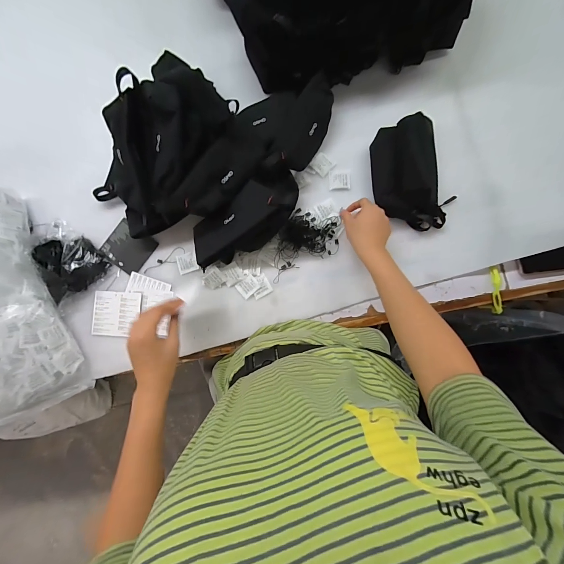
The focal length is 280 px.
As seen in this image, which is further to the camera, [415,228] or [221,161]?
[415,228]

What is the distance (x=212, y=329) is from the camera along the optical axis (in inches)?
22.37

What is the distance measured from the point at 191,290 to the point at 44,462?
148.4cm

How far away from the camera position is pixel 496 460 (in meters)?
0.224

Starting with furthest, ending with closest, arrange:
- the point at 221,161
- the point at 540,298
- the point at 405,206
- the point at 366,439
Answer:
the point at 540,298, the point at 405,206, the point at 221,161, the point at 366,439

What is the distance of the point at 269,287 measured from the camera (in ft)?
1.867

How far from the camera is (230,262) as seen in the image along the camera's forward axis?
0.568 meters

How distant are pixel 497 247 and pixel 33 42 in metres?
1.463

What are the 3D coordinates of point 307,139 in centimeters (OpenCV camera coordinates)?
(4.9, -27.3, 54.4)

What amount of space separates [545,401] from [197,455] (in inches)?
33.09

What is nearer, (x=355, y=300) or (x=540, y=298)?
(x=355, y=300)

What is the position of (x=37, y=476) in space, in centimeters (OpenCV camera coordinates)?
(-118.4, 93.9, 137.6)

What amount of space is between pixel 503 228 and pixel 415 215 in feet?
0.543

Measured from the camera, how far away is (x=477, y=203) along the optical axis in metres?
0.546

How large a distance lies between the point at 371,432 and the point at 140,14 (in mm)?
1573

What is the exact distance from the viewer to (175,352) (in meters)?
0.416

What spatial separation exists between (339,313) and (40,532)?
203.4 centimetres

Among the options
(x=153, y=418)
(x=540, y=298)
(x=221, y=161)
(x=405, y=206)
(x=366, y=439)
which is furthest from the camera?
(x=540, y=298)

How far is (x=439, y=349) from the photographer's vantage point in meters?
0.350

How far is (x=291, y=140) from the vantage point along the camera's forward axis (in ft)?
1.684

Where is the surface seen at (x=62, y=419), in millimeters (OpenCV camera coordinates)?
(-863, 541, 1119)

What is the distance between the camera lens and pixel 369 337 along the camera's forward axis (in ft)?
1.650

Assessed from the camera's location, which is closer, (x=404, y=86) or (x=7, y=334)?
(x=7, y=334)
